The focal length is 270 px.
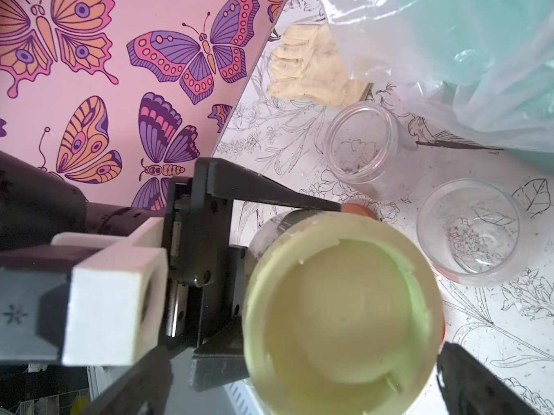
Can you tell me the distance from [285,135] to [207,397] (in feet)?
1.500

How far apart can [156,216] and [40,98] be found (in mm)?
502

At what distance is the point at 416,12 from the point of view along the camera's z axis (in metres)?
0.112

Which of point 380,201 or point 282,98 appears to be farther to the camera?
point 282,98

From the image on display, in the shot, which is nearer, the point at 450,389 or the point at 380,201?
the point at 450,389

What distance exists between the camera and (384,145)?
0.256 metres

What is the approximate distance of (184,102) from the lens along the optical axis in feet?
2.141

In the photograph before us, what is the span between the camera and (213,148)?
28.20 inches

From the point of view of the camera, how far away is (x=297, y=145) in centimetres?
47.7

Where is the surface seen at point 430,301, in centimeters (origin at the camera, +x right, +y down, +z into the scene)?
(5.8, 3.3, 9.9)

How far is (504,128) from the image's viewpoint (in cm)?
12.5

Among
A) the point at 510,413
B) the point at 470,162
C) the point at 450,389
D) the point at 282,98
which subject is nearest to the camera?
the point at 510,413

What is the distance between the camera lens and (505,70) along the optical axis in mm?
108

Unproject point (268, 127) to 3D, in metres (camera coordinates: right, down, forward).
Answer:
(-0.013, -0.145, 0.540)

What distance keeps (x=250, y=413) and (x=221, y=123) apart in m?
0.586

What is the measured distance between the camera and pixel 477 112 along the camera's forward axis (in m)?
0.130

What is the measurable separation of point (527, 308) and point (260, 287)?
0.905 ft

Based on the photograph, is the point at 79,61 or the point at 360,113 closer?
the point at 360,113

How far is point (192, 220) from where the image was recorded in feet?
0.529

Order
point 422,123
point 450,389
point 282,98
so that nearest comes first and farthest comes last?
point 450,389, point 422,123, point 282,98

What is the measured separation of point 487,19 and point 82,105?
2.134 feet

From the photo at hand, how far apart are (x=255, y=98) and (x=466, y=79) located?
49.3 cm

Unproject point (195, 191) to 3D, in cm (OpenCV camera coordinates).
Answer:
(-4.5, -0.8, 16.1)
